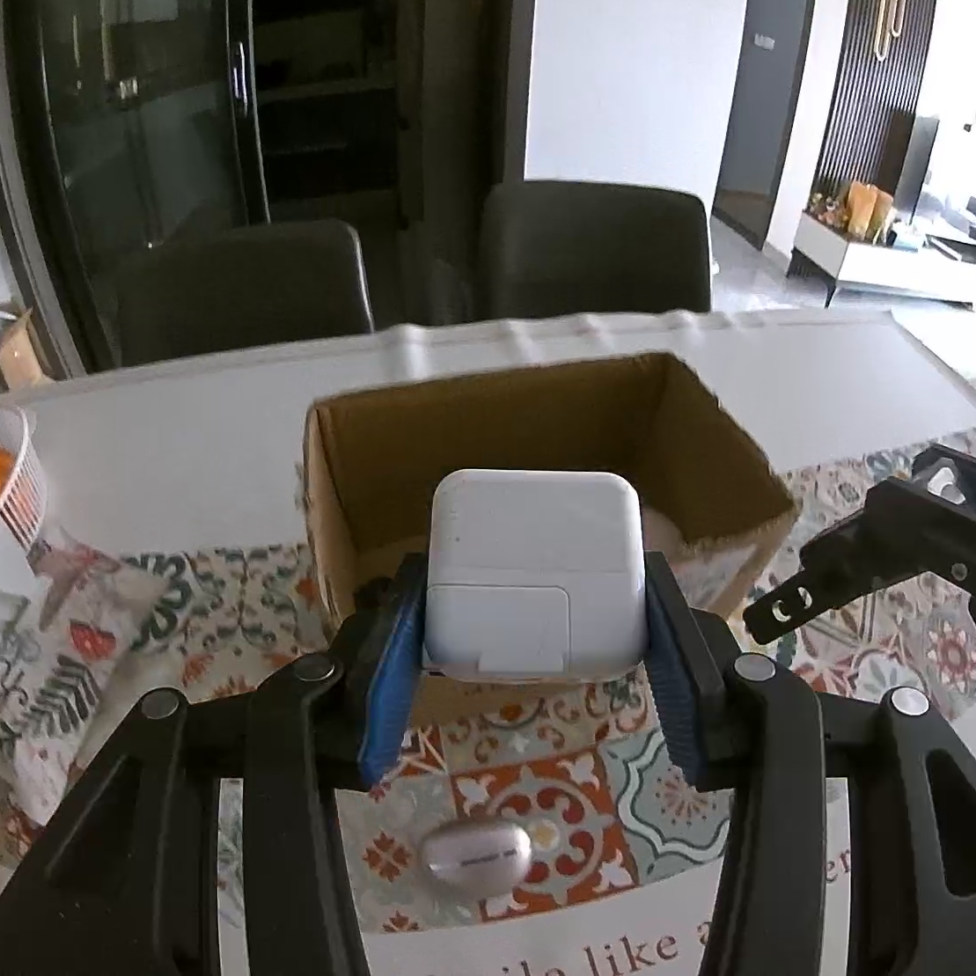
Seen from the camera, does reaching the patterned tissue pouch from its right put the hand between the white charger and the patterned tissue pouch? yes
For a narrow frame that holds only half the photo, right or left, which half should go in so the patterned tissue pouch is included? left
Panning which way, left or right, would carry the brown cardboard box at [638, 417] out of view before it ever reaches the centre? left
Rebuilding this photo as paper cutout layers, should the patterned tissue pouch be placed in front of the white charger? no
